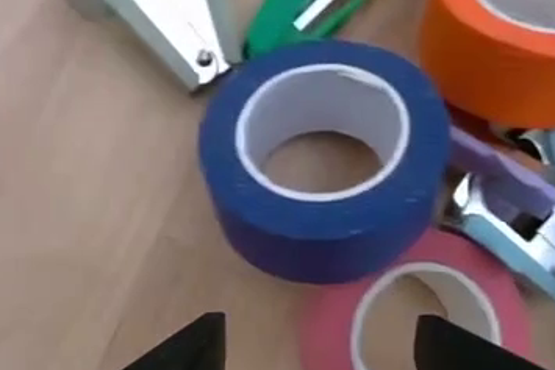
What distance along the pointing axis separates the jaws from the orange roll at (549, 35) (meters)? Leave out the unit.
0.040
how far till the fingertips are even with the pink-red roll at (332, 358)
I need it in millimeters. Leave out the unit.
18
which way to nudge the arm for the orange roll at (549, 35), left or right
right
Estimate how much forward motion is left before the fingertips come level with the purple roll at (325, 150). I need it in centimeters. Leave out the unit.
6.3
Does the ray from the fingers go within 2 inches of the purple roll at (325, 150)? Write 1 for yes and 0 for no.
1
